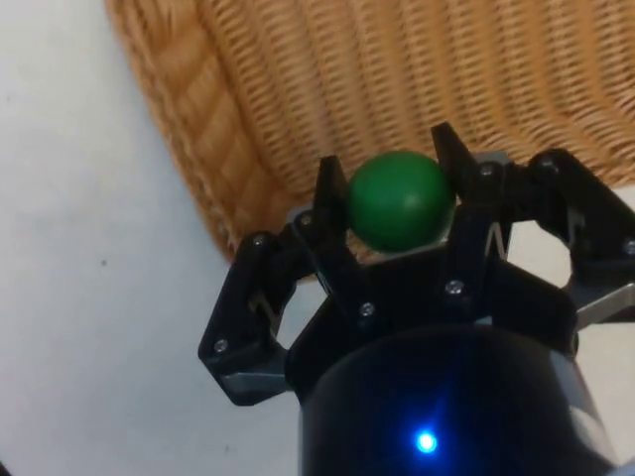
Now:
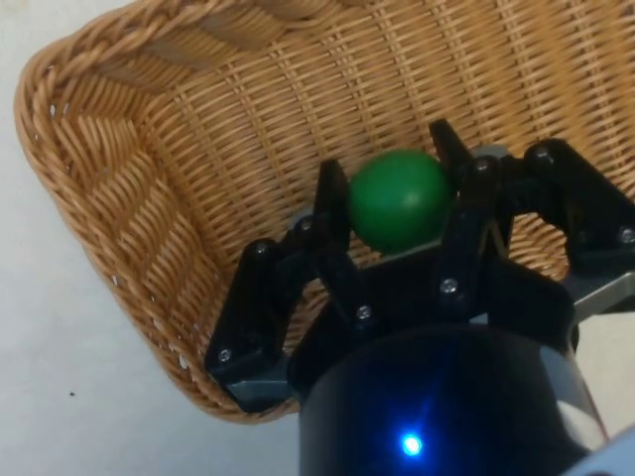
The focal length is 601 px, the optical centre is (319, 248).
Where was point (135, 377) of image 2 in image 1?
[163, 252]
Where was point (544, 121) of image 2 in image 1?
[558, 36]
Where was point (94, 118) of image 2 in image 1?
out of view
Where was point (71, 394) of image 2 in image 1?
[102, 262]
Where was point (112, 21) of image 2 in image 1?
out of view
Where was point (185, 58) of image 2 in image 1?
out of view
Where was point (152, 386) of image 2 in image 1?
[178, 262]
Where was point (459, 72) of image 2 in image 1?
out of view
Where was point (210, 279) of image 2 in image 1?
[247, 159]
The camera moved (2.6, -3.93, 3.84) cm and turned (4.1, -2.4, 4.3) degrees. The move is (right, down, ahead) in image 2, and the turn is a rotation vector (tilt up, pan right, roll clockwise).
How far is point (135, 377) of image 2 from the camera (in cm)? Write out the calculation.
In image 1: (163, 252)
Lens distortion: small
Corrected for the turn = (163, 252) rotated by (-4.1, 2.4, -4.3) degrees = (191, 306)
Shift in y = 306 - 377 = -71 px
Pixels from centre = 306 - 248 = 58 px
Depth = (focal length * move down - pixels from centre * move ahead) / shift = (601 * (-3.93) - 58 * 3.84) / (-71) = (-2361.93 - 222.72) / (-71) = -2584.65 / (-71) = 36.4 cm
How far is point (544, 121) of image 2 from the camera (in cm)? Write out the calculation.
In image 1: (558, 36)
Lens distortion: small
Corrected for the turn = (558, 36) rotated by (-4.1, 2.4, -4.3) degrees = (567, 62)
Shift in y = 62 - 121 = -59 px
Pixels from centre = 62 - 248 = -186 px
Depth = (focal length * move down - pixels from centre * move ahead) / shift = (601 * (-3.93) - (-186) * 3.84) / (-59) = (-2361.93 - (-714.24)) / (-59) = -1647.69 / (-59) = 27.9 cm
